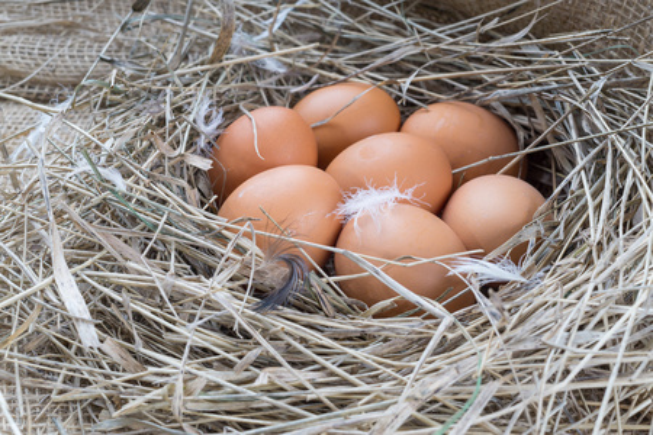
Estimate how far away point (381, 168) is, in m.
0.494
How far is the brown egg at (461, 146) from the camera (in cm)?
52.6
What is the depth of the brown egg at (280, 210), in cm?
47.6
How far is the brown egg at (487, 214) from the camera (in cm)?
48.5
